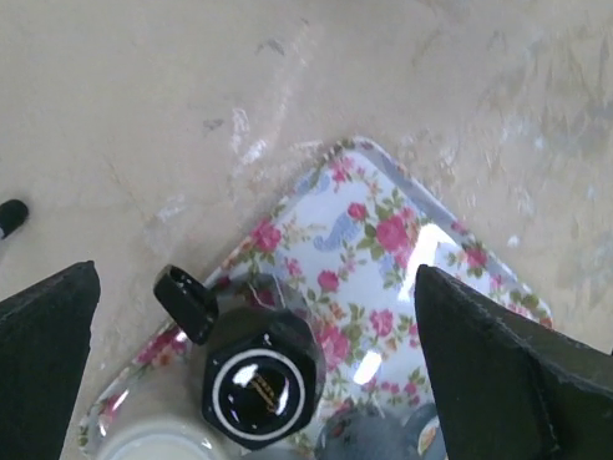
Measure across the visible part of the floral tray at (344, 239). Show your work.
Actual span ≈ 18.4 cm
Edge pixels: (299, 179), (430, 393)
Span in the image = √((430 − 299)² + (393 − 179)²) = 251 px
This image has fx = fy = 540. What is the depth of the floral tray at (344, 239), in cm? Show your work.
Distance = focal length × actual span / span in the image = 540 × 18.4 / 251 = 39.6 cm
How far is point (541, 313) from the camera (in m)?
0.385
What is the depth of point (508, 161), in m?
0.399
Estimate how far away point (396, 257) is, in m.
0.389
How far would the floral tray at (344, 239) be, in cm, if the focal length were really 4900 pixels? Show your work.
Distance = focal length × actual span / span in the image = 4900 × 18.4 / 251 = 359.2 cm
